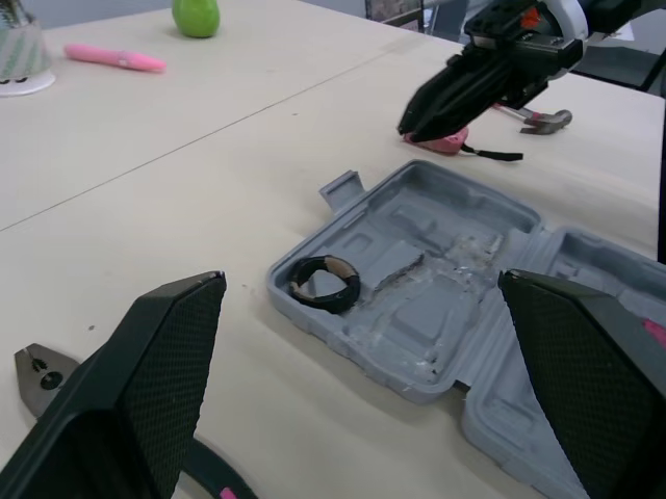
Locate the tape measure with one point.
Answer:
(443, 140)

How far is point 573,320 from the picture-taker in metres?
0.073

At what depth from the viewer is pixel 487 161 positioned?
41.8cm

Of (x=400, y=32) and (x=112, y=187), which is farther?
(x=400, y=32)

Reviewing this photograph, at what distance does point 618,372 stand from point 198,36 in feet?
2.320

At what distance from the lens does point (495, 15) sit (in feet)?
0.829

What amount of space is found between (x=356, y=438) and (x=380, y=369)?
0.113 feet

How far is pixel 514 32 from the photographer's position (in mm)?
243

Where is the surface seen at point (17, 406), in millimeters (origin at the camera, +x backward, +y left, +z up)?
(-193, 149, -74)

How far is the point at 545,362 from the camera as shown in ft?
0.274

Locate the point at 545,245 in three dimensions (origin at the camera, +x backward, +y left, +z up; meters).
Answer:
(-0.293, -0.155, 0.004)

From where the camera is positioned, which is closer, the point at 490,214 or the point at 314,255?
the point at 314,255

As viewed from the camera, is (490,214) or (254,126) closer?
(490,214)

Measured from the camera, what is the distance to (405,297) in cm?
25.7

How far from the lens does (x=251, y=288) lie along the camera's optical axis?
10.28 inches

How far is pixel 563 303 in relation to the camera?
0.076m

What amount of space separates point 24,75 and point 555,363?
0.546 meters

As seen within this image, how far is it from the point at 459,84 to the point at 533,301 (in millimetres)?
208
